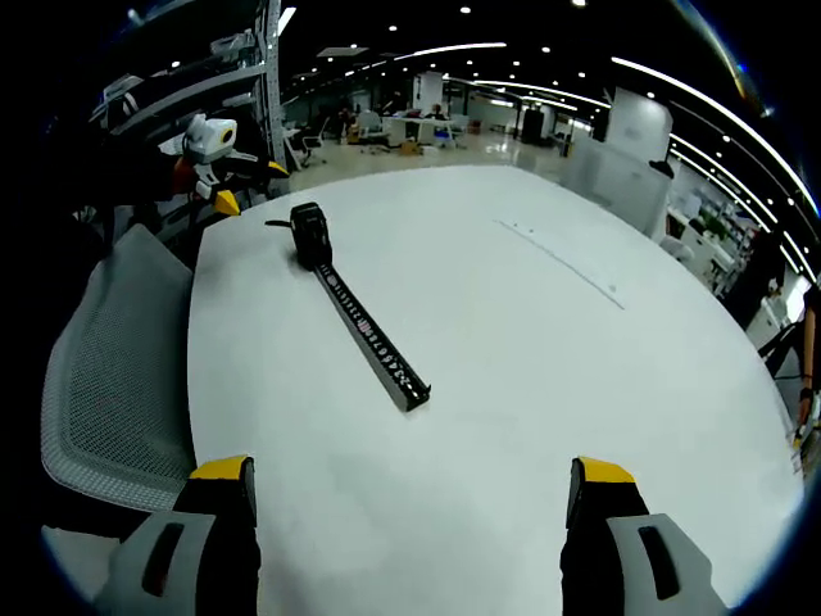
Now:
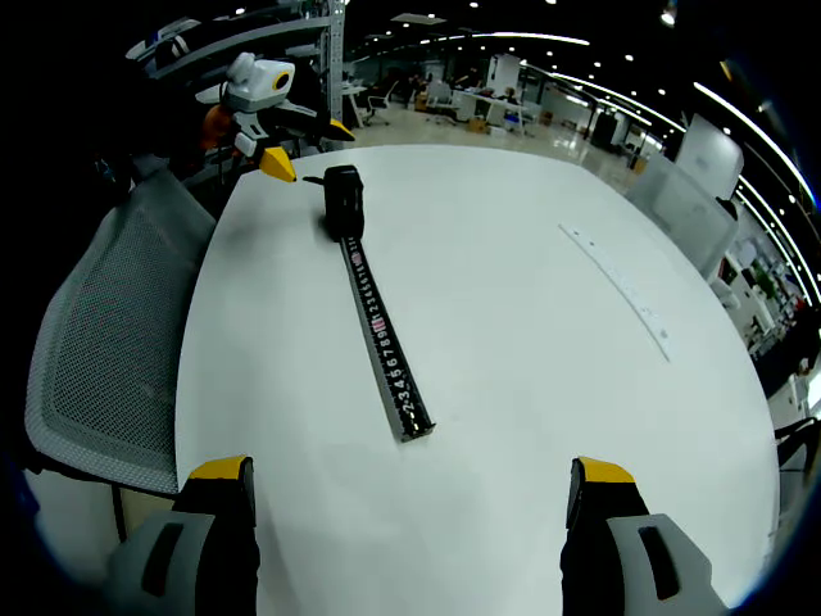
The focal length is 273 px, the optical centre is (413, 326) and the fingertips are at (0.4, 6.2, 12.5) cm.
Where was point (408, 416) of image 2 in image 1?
[407, 388]
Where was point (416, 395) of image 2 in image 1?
[409, 371]
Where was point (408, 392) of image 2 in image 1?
[402, 369]
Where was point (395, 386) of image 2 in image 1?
[390, 368]
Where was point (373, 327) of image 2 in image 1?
[360, 329]
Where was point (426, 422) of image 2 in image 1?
[423, 388]
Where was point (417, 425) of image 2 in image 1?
[416, 392]
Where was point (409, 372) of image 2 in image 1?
[399, 355]
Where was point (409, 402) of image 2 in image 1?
[405, 377]
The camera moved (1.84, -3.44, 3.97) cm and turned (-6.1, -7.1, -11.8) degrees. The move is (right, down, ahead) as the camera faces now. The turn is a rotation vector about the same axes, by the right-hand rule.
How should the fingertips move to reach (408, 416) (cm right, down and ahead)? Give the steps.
In image 1: (407, 388)
Lens distortion: small
Without the rotation = (407, 388) rotated by (6.1, 7.1, 11.8) degrees = (431, 359)
Disparity in y = 359 − 416 = -57 px
Pixels from centre = 359 − 326 = 33 px
Depth = (focal length × move down − pixels from centre × move ahead) / disparity = (273 × (-3.44) − 33 × 3.97) / (-57) = (-939.12 − 131.01) / (-57) = -1070.13 / (-57) = 18.8 cm
Right of the camera ≈ -0.4 cm
Down from the camera ≈ 6.5 cm
Offset = (right, down, depth) − fingertips = (-0.4, 6.5, 18.8) − (0.4, 6.2, 12.5) = (-0.8, 0.3, 6.3) cm
Is that point where the fingertips would close? no
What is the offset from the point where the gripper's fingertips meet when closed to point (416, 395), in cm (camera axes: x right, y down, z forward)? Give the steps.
In image 1: (409, 371)
Lens distortion: small
Without the rotation = (409, 371) rotated by (6.1, 7.1, 11.8) degrees = (436, 344)
Disparity in y = 344 − 395 = -51 px
Pixels from centre = 344 − 326 = 18 px
Depth = (focal length × move down − pixels from centre × move ahead) / disparity = (273 × (-3.44) − 18 × 3.97) / (-51) = (-939.12 − 71.46) / (-51) = -1010.58 / (-51) = 19.8 cm
Right of the camera ≈ 0.2 cm
Down from the camera ≈ 5.2 cm
Offset = (right, down, depth) − fingertips = (0.2, 5.2, 19.8) − (0.4, 6.2, 12.5) = (-0.2, -1.0, 7.3) cm
Is that point where the fingertips would close? no
